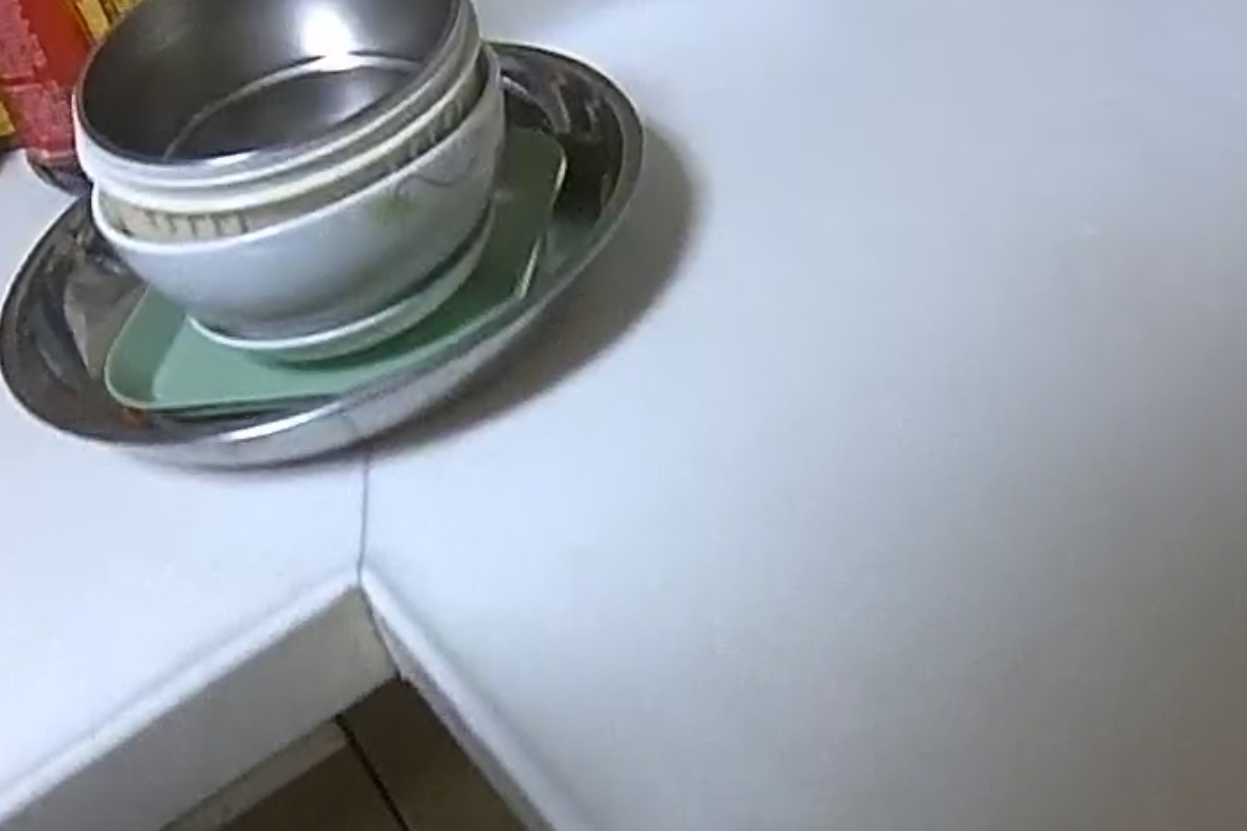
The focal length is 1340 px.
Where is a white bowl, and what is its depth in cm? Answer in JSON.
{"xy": [343, 258], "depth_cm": 35.0}
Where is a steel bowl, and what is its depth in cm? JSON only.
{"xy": [294, 47], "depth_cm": 39.0}
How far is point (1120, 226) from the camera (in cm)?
36.9
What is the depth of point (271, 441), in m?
0.368
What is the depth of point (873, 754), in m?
0.275
